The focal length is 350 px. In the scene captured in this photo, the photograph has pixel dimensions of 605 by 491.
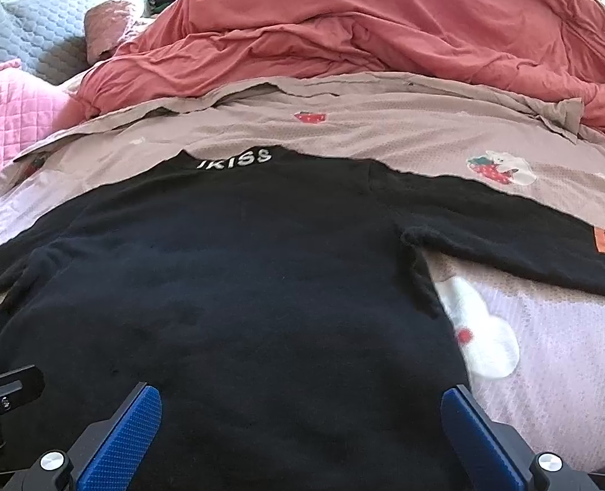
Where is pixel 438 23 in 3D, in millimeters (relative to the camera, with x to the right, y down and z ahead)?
(301, -514, 625)

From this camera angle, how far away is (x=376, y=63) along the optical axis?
27.09 inches

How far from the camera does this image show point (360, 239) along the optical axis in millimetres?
304

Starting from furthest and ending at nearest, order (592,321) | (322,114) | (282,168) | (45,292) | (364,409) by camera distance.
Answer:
(322,114)
(282,168)
(45,292)
(592,321)
(364,409)

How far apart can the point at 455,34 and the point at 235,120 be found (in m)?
0.54

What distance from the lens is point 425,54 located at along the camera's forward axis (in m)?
0.60

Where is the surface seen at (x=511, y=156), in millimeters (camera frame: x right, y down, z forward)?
(295, -136, 422)

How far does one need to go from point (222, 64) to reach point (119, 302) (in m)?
0.59

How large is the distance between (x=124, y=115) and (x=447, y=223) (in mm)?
640

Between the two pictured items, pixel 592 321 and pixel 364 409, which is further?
pixel 592 321

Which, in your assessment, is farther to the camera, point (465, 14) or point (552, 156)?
point (465, 14)

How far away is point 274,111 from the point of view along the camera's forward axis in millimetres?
571

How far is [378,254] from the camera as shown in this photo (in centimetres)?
28.7

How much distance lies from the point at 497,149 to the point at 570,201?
0.14m

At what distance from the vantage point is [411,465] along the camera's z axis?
16.0 centimetres

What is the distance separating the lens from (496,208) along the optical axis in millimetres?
326

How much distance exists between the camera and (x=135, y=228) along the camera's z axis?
0.35 meters

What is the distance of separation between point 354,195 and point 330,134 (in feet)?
0.59

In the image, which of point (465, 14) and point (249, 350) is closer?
point (249, 350)

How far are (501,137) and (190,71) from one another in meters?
0.61

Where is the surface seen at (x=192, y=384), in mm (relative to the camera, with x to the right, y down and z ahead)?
(-71, 87, 201)

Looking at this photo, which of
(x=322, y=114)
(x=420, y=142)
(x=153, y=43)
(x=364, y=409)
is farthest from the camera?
(x=153, y=43)

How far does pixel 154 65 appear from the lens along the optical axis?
0.66 m
